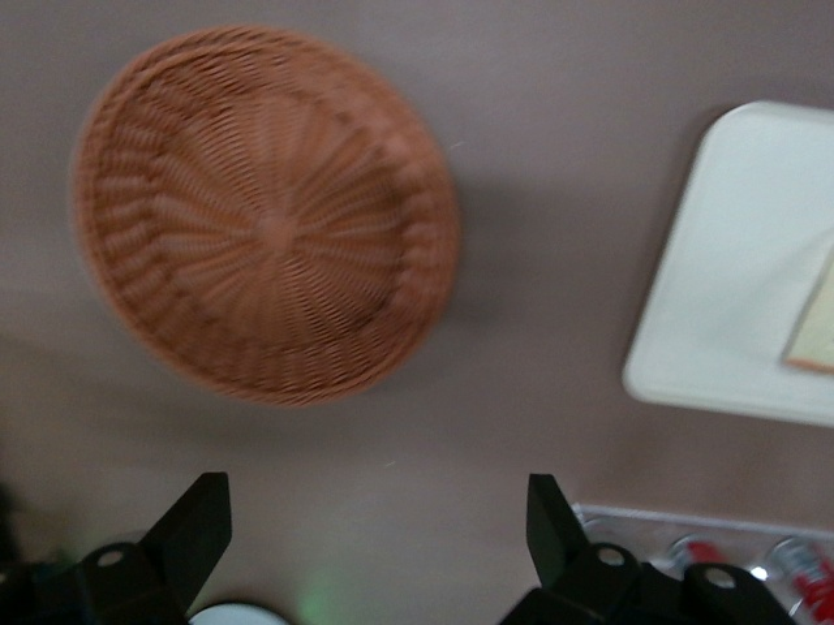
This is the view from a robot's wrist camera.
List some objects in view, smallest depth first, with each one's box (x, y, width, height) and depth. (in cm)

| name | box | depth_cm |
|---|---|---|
| brown wicker basket | [74, 27, 385, 378] | 42.3 |
| white plastic tray | [624, 103, 210, 323] | 42.7 |

